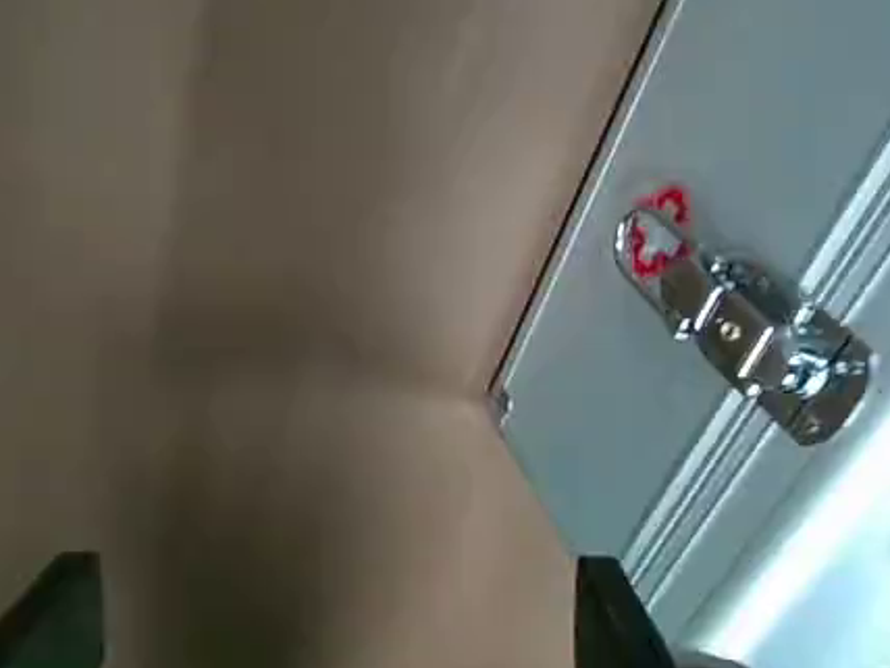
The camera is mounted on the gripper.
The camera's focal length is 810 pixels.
**Estimate the distance between the fingertips and the metal latch.**
13.6 cm

